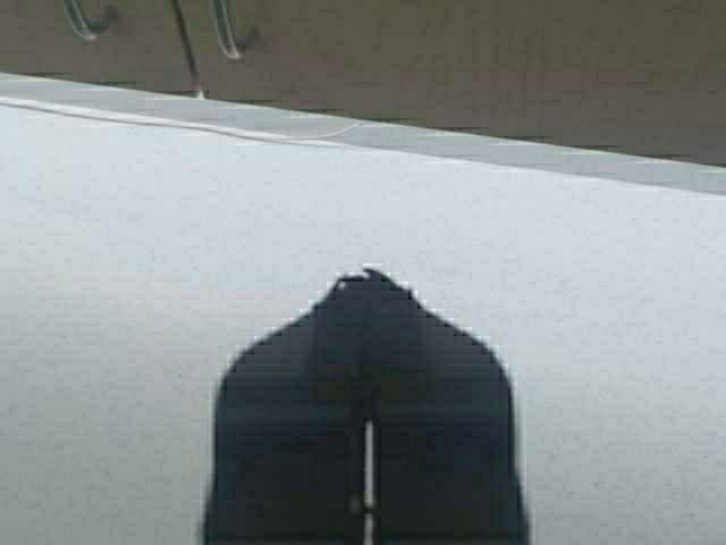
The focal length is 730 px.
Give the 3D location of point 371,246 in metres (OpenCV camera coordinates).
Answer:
(-0.021, -0.007, 0.665)

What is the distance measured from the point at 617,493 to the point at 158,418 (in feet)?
1.140

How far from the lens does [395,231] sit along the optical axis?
676mm

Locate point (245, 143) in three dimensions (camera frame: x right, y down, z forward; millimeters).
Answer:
(-153, -115, 750)

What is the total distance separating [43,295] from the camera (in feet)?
2.085

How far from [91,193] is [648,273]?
0.532m

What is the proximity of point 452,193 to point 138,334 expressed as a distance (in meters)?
0.313

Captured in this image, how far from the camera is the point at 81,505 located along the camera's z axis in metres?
0.519

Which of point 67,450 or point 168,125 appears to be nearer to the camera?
point 67,450

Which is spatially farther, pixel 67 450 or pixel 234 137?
pixel 234 137

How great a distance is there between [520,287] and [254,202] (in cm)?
26.4

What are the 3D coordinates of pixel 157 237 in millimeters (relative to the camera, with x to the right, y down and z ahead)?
(-220, -16, 676)

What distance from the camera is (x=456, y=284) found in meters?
0.638

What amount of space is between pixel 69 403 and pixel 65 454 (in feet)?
0.142

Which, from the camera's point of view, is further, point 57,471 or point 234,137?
point 234,137

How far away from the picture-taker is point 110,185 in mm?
719

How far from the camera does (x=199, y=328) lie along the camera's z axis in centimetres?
61.2

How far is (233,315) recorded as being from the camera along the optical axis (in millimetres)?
620

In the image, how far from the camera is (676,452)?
0.540 metres

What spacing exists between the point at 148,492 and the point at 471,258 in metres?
0.326

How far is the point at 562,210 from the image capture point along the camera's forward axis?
0.690 meters
